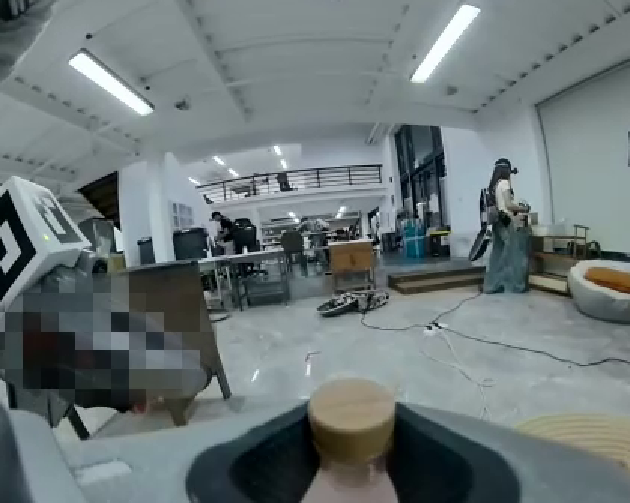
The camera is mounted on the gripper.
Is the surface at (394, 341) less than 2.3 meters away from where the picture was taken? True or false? True
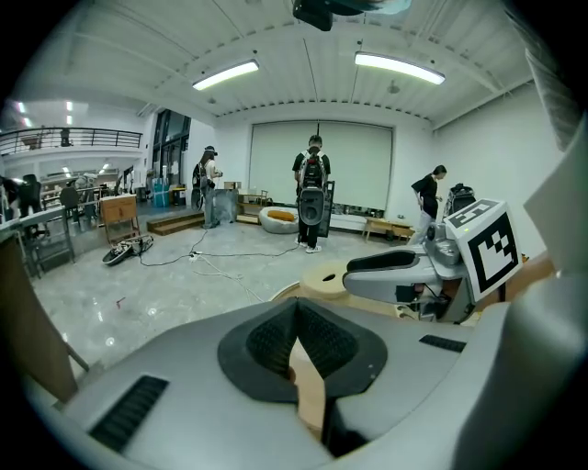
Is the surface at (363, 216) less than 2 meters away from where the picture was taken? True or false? False
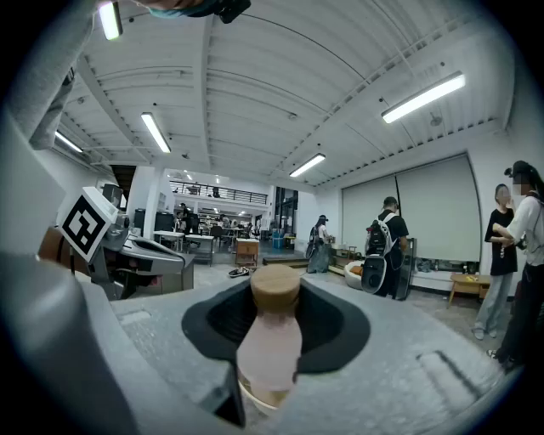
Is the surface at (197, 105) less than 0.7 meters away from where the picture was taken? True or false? False
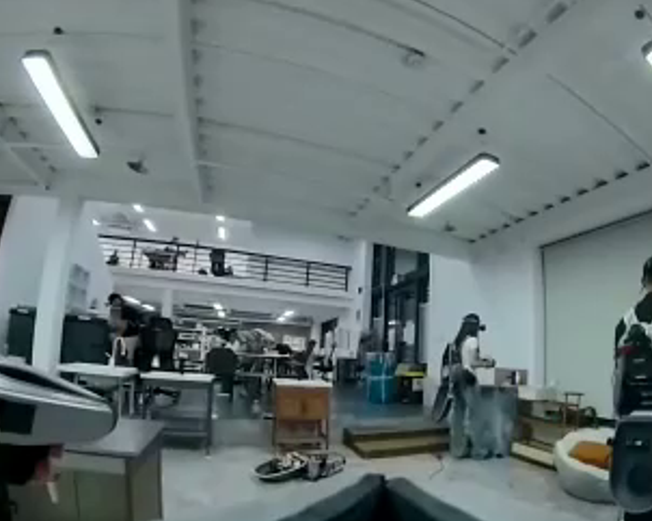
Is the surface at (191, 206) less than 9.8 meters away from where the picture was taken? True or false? True
